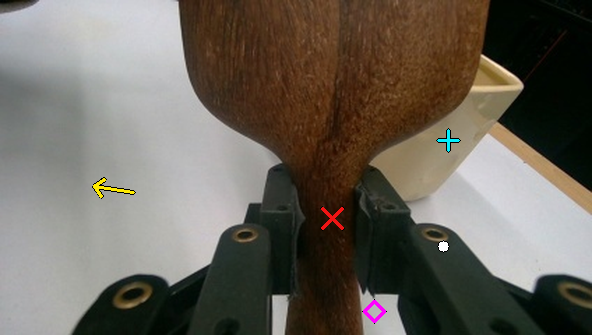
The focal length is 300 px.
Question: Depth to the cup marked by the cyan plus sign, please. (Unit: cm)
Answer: about 19 centimetres

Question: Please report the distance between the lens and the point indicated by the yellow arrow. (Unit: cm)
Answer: about 19 centimetres

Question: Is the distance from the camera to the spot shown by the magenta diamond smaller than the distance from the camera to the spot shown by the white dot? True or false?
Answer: false

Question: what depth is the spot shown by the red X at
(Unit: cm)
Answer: about 9 centimetres

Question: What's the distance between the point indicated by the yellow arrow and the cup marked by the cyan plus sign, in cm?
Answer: about 23 centimetres

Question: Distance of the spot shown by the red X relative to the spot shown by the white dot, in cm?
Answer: about 3 centimetres

